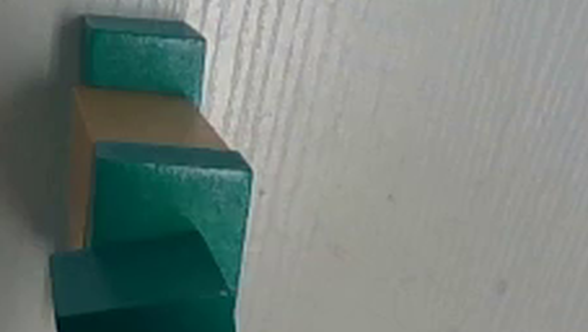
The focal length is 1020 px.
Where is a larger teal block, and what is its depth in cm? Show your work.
Location: (156, 190)
Edge pixels: (92, 204), (246, 223)
Apparent size = √((246 − 92)² + (223 − 204)²) = 155 px
Real size ≈ 2.5 cm
Depth = focal length × real size / apparent size = 1020 × 2.5 / 155 = 16.5 cm
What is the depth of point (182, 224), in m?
0.159
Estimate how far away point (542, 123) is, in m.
0.262
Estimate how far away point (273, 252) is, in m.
0.263
